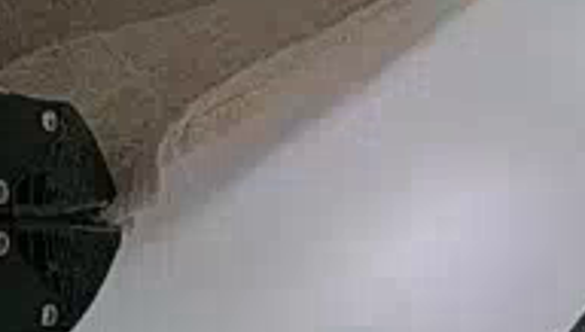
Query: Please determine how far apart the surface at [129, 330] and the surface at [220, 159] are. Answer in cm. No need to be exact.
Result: 10
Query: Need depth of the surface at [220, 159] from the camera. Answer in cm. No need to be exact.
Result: 36
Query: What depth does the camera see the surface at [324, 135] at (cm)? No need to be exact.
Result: 39
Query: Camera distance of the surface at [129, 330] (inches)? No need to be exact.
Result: 13
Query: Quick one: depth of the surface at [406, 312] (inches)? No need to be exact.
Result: 17
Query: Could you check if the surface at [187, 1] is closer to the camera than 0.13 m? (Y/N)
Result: N
